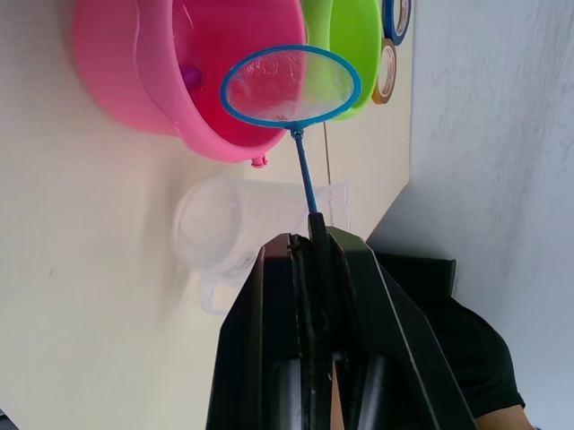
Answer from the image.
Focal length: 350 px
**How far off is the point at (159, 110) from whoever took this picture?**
Roughly 17.6 cm

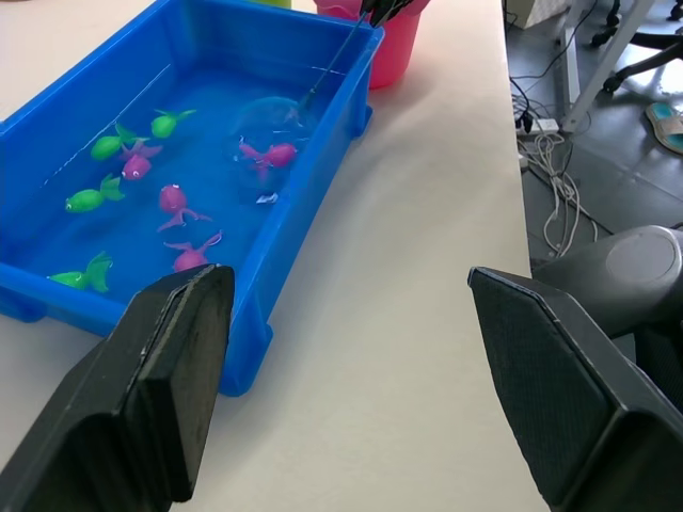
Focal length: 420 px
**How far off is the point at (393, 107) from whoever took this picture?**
Roughly 41.0 cm

